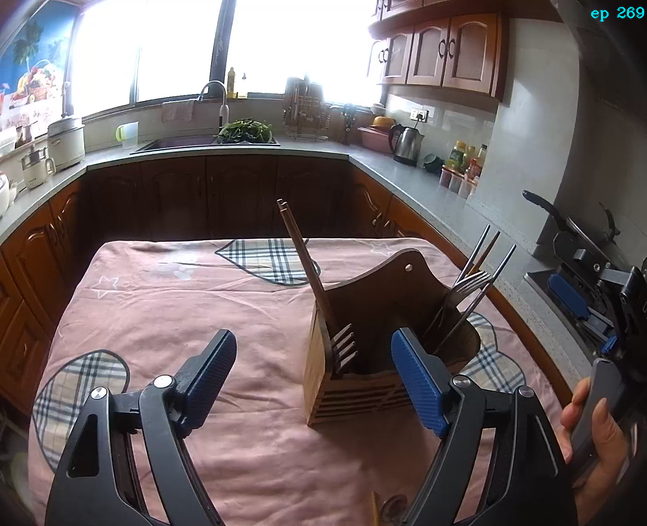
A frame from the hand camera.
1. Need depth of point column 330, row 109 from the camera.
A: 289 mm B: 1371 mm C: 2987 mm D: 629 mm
B
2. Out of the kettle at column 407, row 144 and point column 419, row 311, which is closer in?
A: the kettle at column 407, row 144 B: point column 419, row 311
B
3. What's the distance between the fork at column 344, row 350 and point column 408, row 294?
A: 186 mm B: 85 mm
B
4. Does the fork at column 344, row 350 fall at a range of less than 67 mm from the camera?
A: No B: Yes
A
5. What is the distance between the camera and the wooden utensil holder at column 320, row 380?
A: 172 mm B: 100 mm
A
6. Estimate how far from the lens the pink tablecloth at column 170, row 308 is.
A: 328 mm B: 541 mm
A
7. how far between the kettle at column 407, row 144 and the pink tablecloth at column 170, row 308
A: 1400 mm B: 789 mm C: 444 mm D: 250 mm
A
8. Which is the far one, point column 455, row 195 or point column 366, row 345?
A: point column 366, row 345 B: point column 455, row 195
B
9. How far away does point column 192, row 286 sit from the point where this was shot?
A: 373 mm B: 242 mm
A
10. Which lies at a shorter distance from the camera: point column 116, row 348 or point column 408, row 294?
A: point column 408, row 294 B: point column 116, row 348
A
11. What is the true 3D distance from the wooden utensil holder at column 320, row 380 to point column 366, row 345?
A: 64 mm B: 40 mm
A
